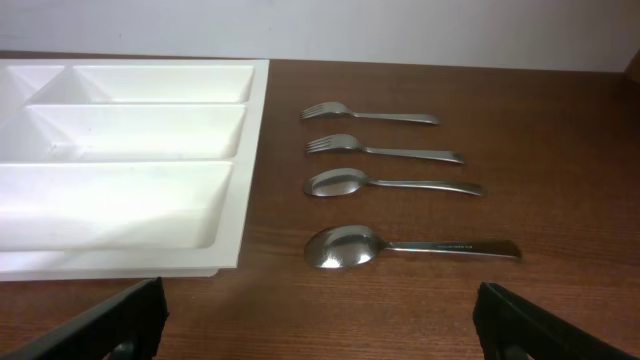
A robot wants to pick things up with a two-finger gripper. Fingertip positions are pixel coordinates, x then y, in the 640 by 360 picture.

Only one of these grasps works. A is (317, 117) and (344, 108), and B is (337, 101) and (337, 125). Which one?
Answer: B

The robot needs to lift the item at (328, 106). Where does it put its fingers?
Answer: [[321, 100], [350, 126]]

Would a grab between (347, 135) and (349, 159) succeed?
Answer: Yes

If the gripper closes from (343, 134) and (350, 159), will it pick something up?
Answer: Yes

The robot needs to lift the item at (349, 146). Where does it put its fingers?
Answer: [[335, 131], [341, 163]]

